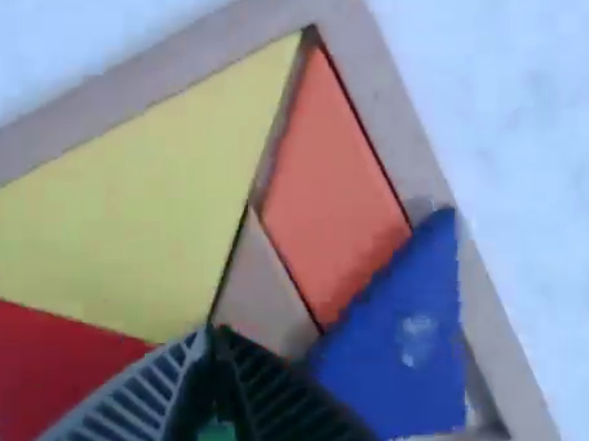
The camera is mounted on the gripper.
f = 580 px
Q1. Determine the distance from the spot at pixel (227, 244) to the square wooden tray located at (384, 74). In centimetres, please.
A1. 4 centimetres or so.

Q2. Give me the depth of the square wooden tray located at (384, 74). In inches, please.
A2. Somewhere near 4 inches.

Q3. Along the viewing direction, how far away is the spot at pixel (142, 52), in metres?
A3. It's roughly 0.11 metres from the lens.

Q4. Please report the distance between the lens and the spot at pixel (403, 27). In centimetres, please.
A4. About 12 centimetres.

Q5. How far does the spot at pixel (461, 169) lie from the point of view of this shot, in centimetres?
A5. I'd estimate 12 centimetres.

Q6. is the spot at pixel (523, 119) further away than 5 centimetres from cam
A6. yep

